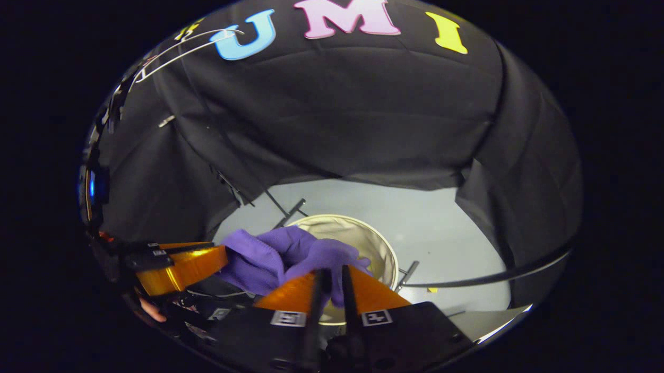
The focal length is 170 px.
Find the distance between the grey floor at (436, 219) and the camera. (Unit: m) About 0.865 meters
Say the depth of the surface at (404, 113). (Unit: m) About 0.625 meters
Looking at this photo, would you say the surface at (256, 73) is nearer to the camera than the surface at (332, 194)? Yep
For my depth test, please say which of the surface at (445, 110) and the surface at (382, 160) is the farther object. The surface at (382, 160)
Can you tell how far the surface at (266, 148) is from the camera? (Unit: m) About 0.893 meters
Estimate how far from the lens the surface at (299, 124) is. (Unit: m) About 0.725 meters
What's the length of the vector from the grey floor at (436, 219) to the surface at (445, 110)? (Unit: m) About 0.687 meters
